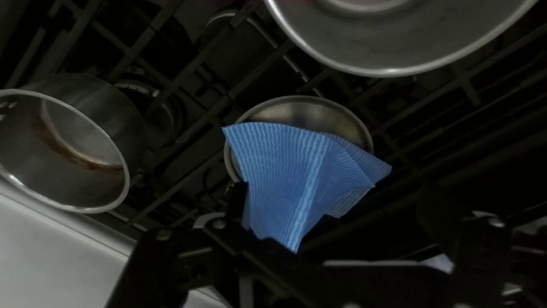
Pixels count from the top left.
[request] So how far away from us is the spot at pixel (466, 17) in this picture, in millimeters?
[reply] ~251 millimeters.
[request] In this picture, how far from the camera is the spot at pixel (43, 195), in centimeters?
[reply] ~36.1 centimeters.
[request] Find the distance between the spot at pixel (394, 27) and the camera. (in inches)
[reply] ~11.2 inches.
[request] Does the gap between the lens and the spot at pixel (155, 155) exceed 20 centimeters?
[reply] Yes.
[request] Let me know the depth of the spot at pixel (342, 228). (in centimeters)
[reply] ~52.1 centimeters.
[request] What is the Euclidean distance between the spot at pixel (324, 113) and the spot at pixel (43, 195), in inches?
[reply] ~13.2 inches.
